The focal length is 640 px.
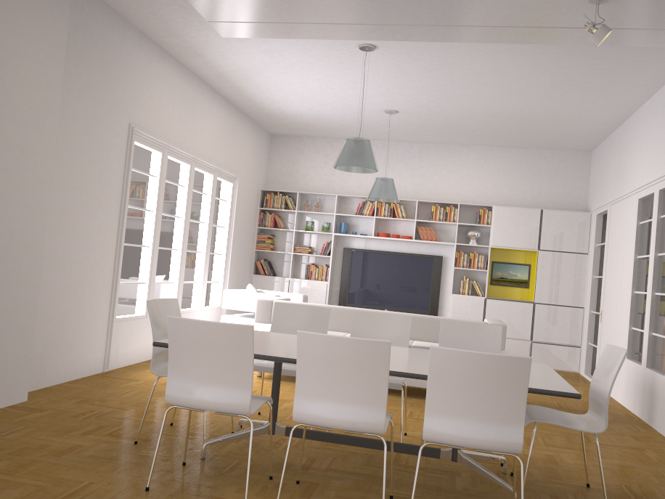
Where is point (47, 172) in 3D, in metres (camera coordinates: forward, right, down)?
(5.01, -2.23, -0.60)

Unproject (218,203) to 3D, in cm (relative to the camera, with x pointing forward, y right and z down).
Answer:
(926, -165, -67)

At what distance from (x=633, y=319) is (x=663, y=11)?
153 inches

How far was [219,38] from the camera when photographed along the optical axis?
21.7ft

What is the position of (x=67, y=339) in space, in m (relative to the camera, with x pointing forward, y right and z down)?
(5.79, -2.39, 0.81)

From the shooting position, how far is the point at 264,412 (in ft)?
17.7

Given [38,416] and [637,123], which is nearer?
[38,416]

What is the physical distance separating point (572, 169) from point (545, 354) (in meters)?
3.00

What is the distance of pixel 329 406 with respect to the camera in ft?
10.6

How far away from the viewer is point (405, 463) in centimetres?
431

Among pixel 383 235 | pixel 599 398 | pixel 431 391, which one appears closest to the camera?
pixel 431 391

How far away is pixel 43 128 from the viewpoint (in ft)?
16.1

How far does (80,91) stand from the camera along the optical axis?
565 cm

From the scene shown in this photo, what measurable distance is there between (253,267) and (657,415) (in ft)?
21.8

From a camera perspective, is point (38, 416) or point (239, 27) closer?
point (38, 416)

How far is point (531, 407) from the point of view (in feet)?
13.5

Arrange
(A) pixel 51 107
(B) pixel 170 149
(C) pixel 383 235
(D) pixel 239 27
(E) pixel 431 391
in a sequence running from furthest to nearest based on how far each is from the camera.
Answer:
(C) pixel 383 235 → (B) pixel 170 149 → (D) pixel 239 27 → (A) pixel 51 107 → (E) pixel 431 391

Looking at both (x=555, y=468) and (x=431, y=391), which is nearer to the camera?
(x=431, y=391)

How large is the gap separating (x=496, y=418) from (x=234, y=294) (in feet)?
18.9

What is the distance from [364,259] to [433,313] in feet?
4.72

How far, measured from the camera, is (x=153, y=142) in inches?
278

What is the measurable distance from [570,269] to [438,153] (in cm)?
283

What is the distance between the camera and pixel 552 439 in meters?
5.42
